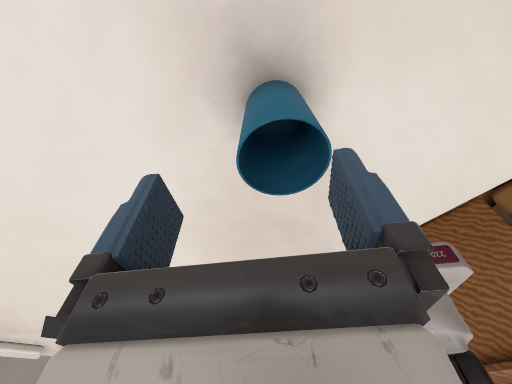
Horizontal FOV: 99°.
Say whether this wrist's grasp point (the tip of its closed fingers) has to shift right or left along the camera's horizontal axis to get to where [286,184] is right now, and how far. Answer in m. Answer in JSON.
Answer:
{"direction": "right", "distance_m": 0.031}

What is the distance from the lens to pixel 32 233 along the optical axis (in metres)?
0.367

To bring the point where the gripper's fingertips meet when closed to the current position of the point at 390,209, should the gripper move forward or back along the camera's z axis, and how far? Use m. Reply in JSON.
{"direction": "back", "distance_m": 0.051}

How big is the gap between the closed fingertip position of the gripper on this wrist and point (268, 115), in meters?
0.052

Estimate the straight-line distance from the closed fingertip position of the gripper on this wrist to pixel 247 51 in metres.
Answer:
0.134

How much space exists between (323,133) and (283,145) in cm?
8.6

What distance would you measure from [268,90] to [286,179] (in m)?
0.077

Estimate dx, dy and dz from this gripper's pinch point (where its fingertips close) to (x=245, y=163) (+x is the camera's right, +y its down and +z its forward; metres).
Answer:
(-0.005, -0.021, 0.054)

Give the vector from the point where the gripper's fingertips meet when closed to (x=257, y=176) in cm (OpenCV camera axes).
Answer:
(0.6, -1.1, 6.1)

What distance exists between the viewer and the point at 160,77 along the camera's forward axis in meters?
0.205

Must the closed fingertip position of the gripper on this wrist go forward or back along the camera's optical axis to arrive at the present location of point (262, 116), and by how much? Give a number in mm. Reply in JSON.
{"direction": "forward", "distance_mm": 18}

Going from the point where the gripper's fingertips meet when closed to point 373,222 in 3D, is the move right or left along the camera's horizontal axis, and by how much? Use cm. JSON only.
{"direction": "right", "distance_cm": 4.6}

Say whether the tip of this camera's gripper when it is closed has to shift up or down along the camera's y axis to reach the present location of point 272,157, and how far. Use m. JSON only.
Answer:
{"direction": "up", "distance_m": 0.031}

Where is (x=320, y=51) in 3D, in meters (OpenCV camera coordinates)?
(0.056, -0.123, 0.193)

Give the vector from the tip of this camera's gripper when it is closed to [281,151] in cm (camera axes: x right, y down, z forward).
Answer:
(3.0, -3.8, 9.4)

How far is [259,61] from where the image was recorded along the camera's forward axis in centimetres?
19.7

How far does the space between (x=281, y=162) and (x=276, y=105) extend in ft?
0.221

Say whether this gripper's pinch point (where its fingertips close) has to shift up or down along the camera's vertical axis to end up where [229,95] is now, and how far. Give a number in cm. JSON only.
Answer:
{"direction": "up", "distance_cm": 9.2}

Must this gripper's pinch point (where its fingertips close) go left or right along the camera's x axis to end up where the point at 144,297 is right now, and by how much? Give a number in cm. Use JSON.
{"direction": "left", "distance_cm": 2.8}

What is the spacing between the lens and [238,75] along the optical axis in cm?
20.5
